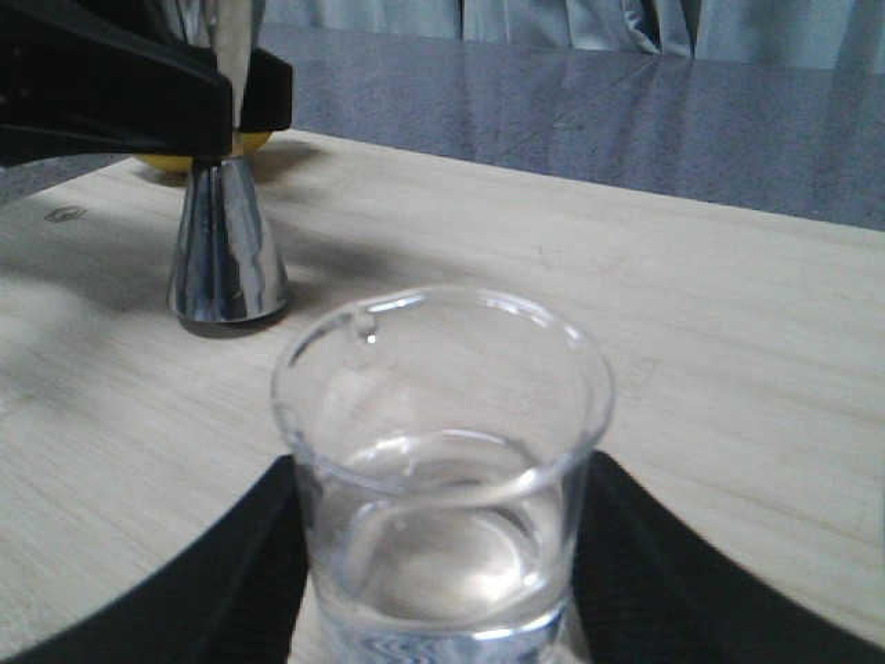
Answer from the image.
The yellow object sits 33 centimetres from the camera.
